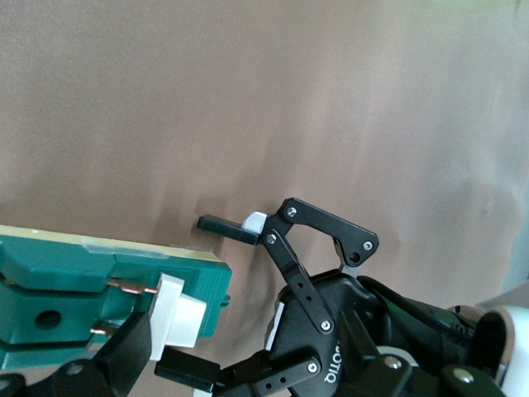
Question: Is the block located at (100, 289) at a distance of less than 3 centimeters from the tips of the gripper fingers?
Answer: no

